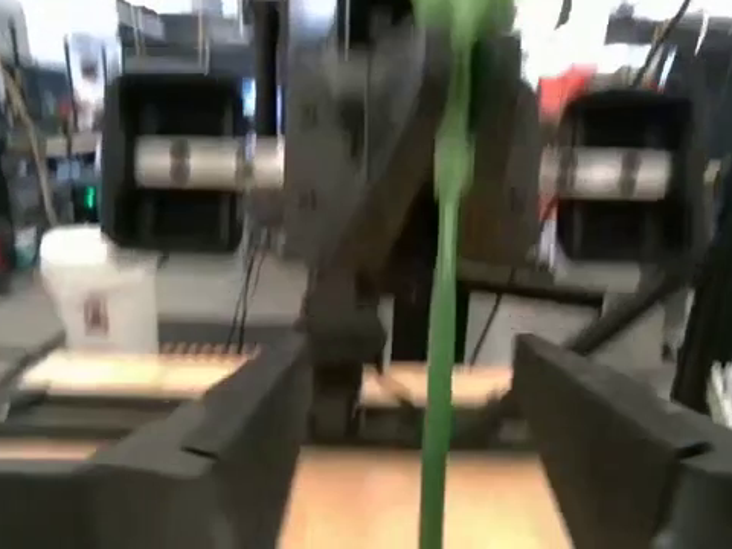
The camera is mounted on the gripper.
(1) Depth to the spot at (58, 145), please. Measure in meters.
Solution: 4.048 m.
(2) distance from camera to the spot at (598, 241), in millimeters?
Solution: 164 mm.
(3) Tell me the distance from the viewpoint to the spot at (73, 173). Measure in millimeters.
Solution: 4178 mm.
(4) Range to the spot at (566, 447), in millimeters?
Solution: 84 mm.
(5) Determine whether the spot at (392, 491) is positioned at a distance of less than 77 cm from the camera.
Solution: Yep.
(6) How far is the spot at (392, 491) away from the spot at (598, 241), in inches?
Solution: 13.9 in.
